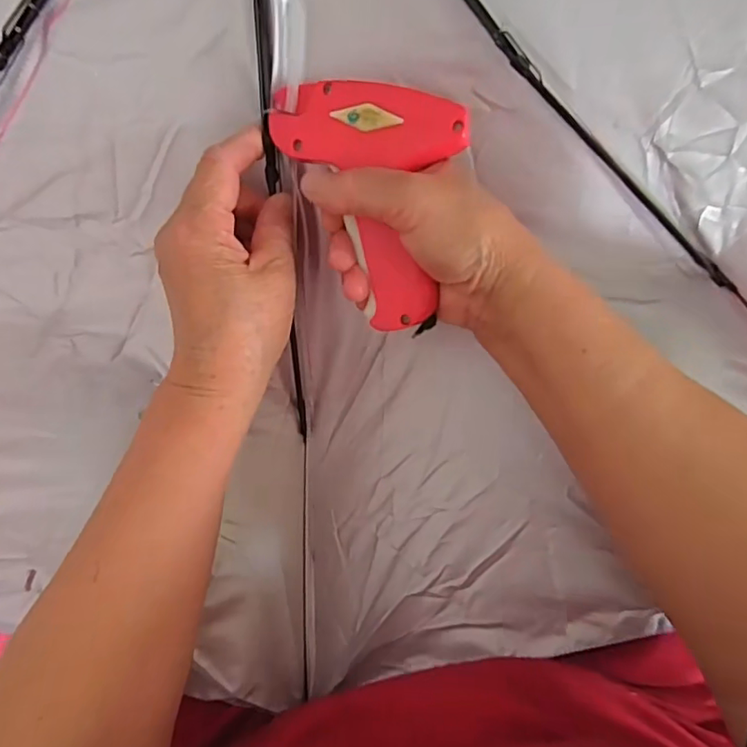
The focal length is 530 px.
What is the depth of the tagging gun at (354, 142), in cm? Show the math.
Edges: (374, 82), (375, 330)
True size ≈ 12.6 cm
Apparent size = √((375 − 374)² + (330 − 82)²) = 248 px
Depth = focal length × true size / apparent size = 530 × 12.6 / 248 = 26.9 cm
